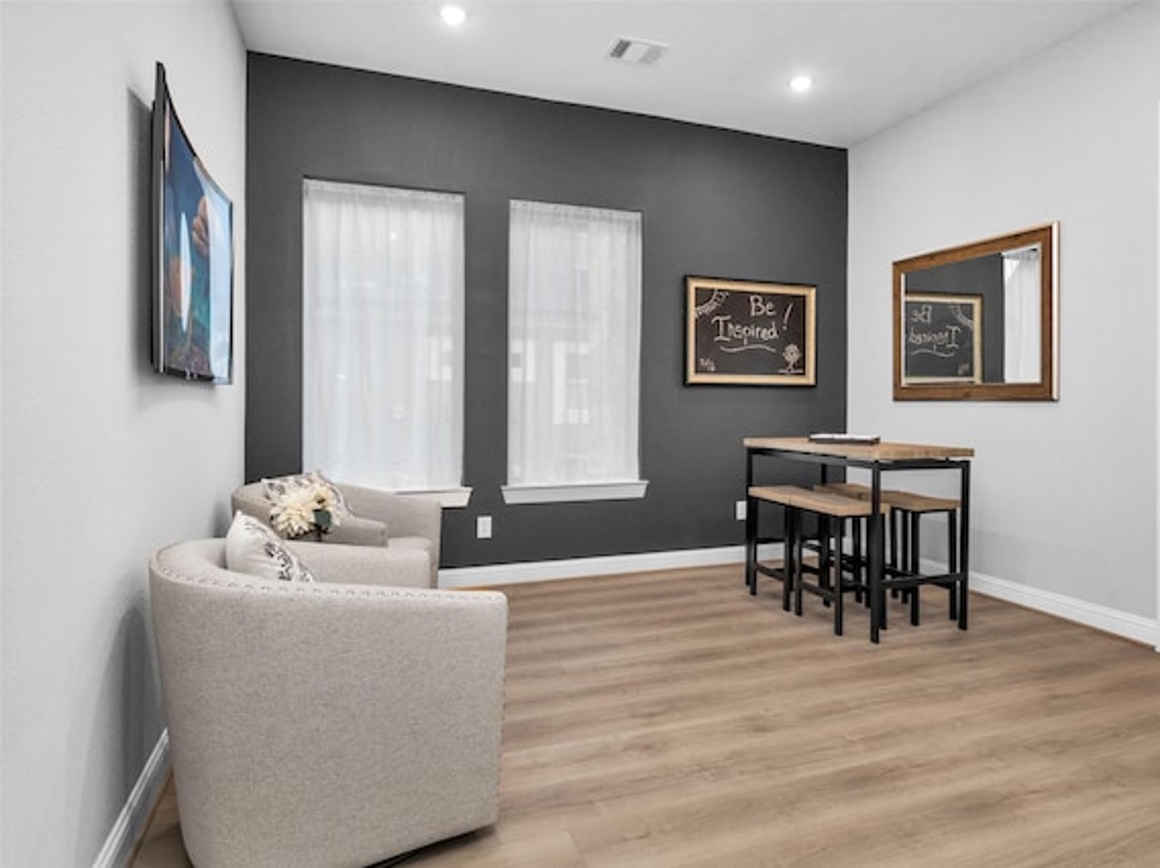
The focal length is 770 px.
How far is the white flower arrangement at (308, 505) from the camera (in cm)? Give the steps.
Edges: (268, 510), (345, 511)
Physical size ~ 27.6 cm
Size in pixels = sqrt((345 - 268)**2 + (511 - 510)**2) = 77 px
Distance = focal length * physical size / size in pixels = 770 * 27.6 / 77 = 276.0 cm
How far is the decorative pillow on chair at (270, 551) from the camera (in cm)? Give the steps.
Edges: (224, 556), (313, 576)
Physical size ~ 23.0 cm
Size in pixels = sqrt((313 - 224)**2 + (576 - 556)**2) = 91 px
Distance = focal length * physical size / size in pixels = 770 * 23.0 / 91 = 194.6 cm
